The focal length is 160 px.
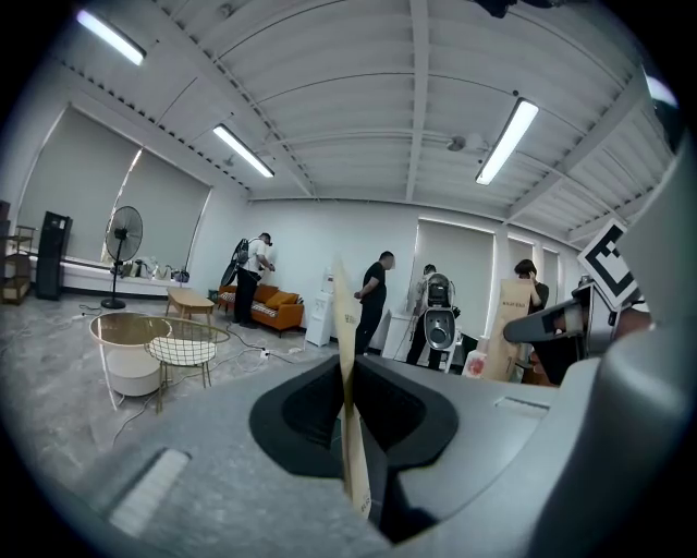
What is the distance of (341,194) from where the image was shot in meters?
3.07

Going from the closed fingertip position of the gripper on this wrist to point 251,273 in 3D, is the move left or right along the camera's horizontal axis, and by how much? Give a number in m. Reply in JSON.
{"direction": "left", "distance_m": 1.650}

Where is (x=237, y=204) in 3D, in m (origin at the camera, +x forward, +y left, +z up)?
(3.536, 2.766, 1.841)

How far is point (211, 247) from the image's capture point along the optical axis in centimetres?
315.1

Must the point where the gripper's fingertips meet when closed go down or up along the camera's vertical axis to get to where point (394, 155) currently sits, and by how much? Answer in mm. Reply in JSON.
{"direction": "up", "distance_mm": 1763}

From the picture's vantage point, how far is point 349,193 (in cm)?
302.8

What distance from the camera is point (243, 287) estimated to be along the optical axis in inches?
100.58

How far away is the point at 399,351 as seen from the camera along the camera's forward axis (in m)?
2.16

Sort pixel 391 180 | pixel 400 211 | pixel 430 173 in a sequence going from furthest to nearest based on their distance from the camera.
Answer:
pixel 400 211, pixel 391 180, pixel 430 173

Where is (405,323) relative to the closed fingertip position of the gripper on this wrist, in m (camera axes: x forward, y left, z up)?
(2.080, -0.816, -0.600)

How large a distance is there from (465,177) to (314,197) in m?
2.79

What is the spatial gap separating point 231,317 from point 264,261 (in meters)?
1.30

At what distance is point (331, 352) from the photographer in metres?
2.40

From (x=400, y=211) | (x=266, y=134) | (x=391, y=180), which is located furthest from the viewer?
(x=400, y=211)

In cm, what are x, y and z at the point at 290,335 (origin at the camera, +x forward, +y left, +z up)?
(269.6, 98.8, -102.1)

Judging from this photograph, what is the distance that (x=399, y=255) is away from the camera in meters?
2.88

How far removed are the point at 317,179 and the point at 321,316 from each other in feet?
8.44

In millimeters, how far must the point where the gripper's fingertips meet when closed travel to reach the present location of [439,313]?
1945

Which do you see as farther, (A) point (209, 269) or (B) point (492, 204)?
(A) point (209, 269)

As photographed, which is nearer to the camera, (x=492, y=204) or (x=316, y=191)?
(x=492, y=204)

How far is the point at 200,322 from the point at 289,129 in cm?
314.5

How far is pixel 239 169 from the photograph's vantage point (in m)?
2.75

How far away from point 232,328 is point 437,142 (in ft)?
12.78

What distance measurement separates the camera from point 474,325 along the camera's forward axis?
2.51 m

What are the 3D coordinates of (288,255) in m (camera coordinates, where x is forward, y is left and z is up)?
(3.351, 1.244, 0.447)

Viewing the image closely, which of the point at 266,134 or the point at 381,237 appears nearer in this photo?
the point at 266,134

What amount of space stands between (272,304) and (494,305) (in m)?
4.04
